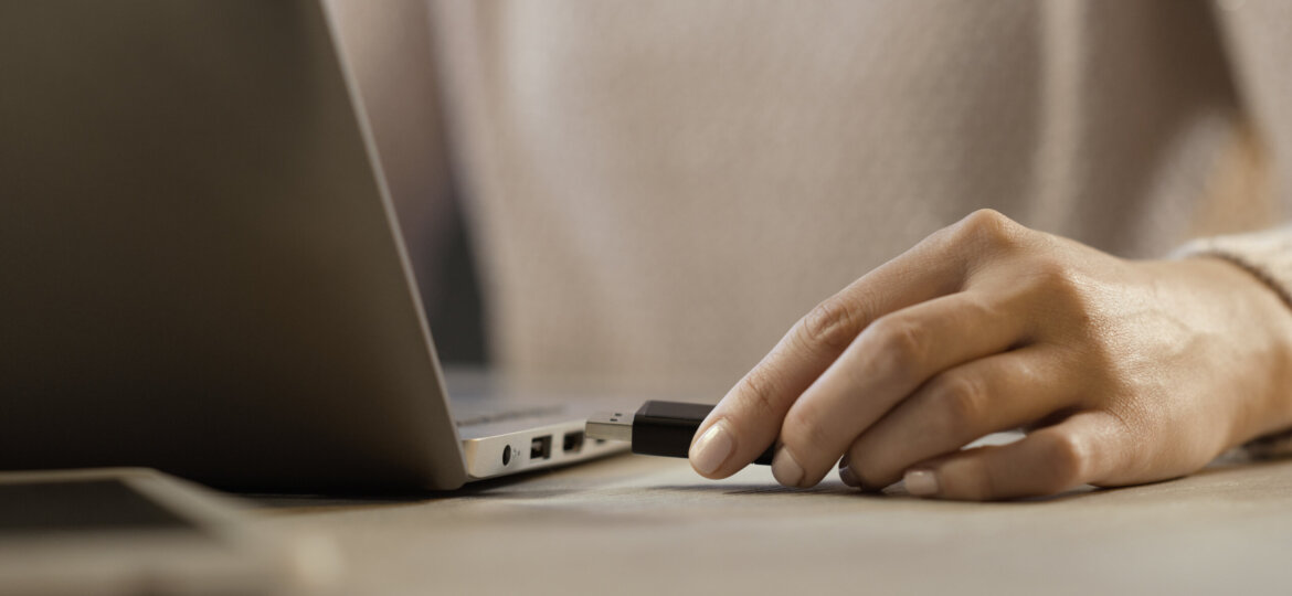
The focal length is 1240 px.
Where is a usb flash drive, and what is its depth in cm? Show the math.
Position in the image: (658, 428)
Edges: (588, 422), (774, 445)
Size in pixels = sqrt((774 - 588)^2 + (445 - 422)^2) = 187 px
Actual size ≈ 5.0 cm
Distance from the camera = focal length * actual size / size in pixels = 1240 * 5.0 / 187 = 33.2 cm
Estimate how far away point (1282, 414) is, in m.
0.401
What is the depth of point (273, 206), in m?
0.260
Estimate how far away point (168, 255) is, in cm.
27.0
